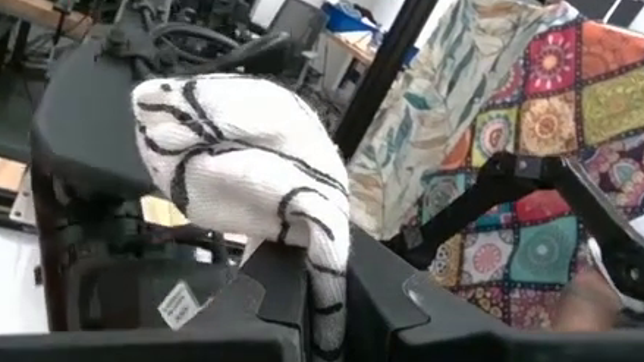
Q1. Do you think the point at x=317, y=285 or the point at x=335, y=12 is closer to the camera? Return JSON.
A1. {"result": "point at x=317, y=285"}

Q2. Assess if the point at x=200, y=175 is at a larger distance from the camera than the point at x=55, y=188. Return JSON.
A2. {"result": false}

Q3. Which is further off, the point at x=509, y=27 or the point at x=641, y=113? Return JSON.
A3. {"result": "point at x=509, y=27"}

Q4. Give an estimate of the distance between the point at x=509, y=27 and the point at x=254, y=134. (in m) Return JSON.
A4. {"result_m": 2.611}

